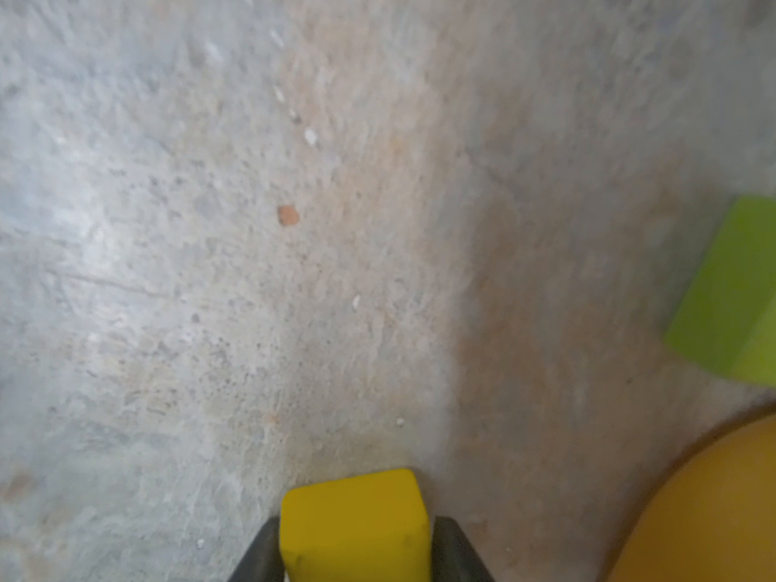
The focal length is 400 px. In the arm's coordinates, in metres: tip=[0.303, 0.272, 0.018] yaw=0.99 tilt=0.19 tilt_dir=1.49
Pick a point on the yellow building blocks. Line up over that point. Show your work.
Yellow building blocks: pixel (354, 561)
Where the gripper would land: (361, 535)
Gap right in the picture ≈ -0.003 m
Gap up in the picture ≈ 0.009 m, after correcting for the viewing angle (in raw pixels, the point is below the landing spot)
Picture right, in the arm's axes = (cos(yaw), sin(yaw)) = (cos(0.99), sin(0.99)) = (0.549, 0.836)
Picture up, in the arm's axes = (-sin(yaw), cos(yaw)) = (-0.836, 0.549)
Move = gap right · picture right + gap up · picture up = -0.003 · (0.549, 0.836) + 0.009 · (-0.836, 0.549) = (-0.009, 0.002) m
Target = tip + move = (0.303, 0.272) + (-0.009, 0.002) = (0.294, 0.274) m
Length of the move = √((-0.009)² + 0.002²) = 0.009 m
Lined up before the move (within 0.02 m)? 0.009 < 0.02, so yes
